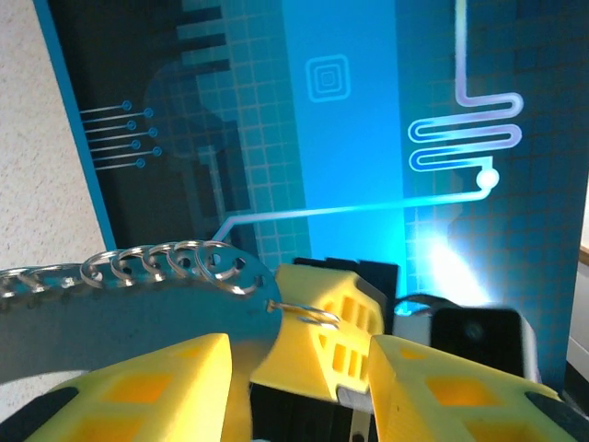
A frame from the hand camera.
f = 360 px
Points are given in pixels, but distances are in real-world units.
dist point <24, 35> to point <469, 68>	734 mm
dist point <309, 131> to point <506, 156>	365 mm
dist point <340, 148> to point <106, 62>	463 mm
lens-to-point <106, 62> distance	658 mm
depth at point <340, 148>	674 mm
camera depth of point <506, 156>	652 mm
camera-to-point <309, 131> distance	669 mm
